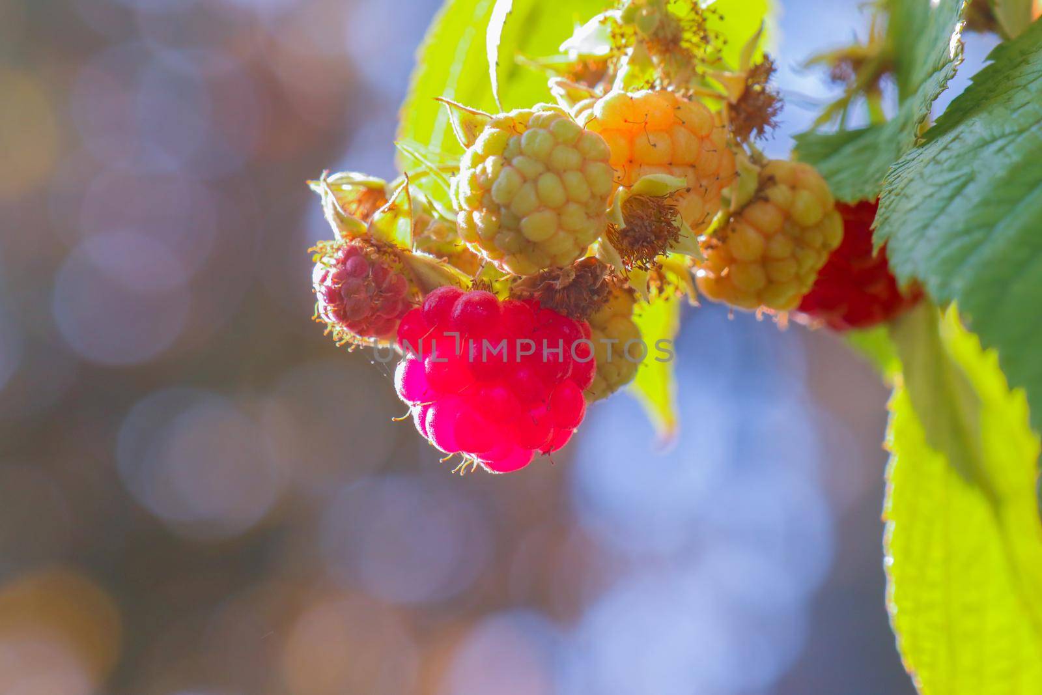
1. What's the distance from my viewpoint to the ripe red raspberry at x=493, y=376?
A: 5.9 centimeters
B: 12.3 centimeters
C: 8.5 centimeters
D: 4.0 centimeters
B
2. Edge to edge, how wide is the unripe green raspberry at x=534, y=189?
1.5 centimeters
3. What's the grasp width for the ripe red raspberry at x=493, y=376?
1.9 centimeters
4. Let me know the depth of the unripe green raspberry at x=534, y=189.
A: 50.1 centimeters
B: 104.6 centimeters
C: 24.0 centimeters
D: 11.5 centimeters
D
